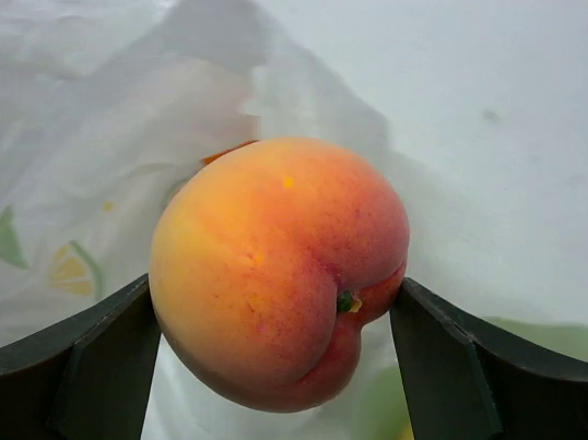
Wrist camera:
**I want to know how far the surface at (x=505, y=364) is from the camera. Answer in cm. Format: JSON**
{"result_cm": 7.4}

**What's the camera's distance to the surface at (x=254, y=202), in cm? Format: JSON**
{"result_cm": 10.6}

**How far from the camera would you say the surface at (x=108, y=414) is, in cm? Format: JSON**
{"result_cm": 9.6}

**What distance is the surface at (x=302, y=14) from the camera at, in cm? Format: JSON**
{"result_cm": 53.8}

**Check if the surface at (x=166, y=241) is closer to camera than the surface at (x=275, y=27). Format: JSON**
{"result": true}

